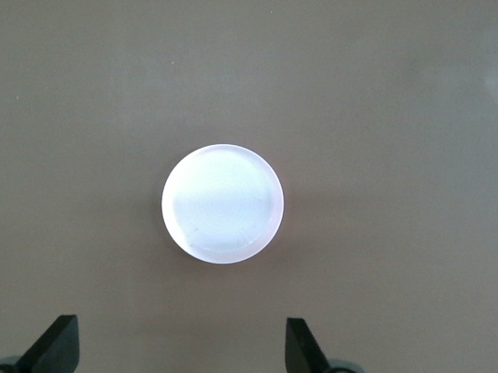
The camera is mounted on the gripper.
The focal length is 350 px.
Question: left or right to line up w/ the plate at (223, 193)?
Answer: Looks like right.

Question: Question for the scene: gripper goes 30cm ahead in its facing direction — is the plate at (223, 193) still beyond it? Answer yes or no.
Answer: yes

